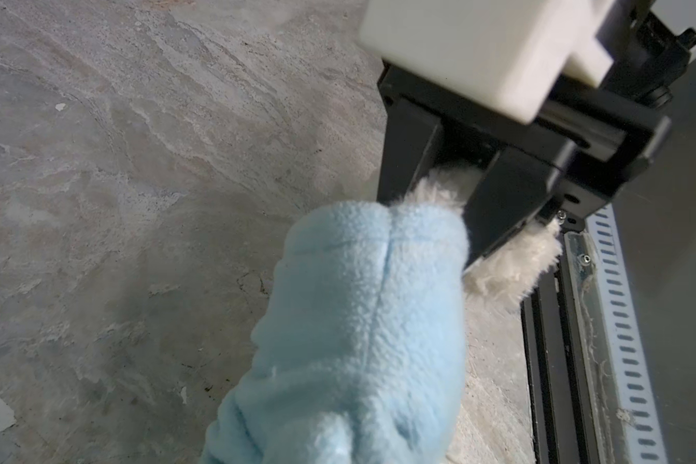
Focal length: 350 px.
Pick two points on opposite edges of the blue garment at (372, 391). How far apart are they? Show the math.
Real size ~ 5.8 cm
Endpoints: (257, 349), (454, 421)
Apparent size = sqrt((454 - 257)**2 + (421 - 349)**2) = 210 px
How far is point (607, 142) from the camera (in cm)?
11.1
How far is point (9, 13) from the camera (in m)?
0.344
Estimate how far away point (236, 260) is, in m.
0.300
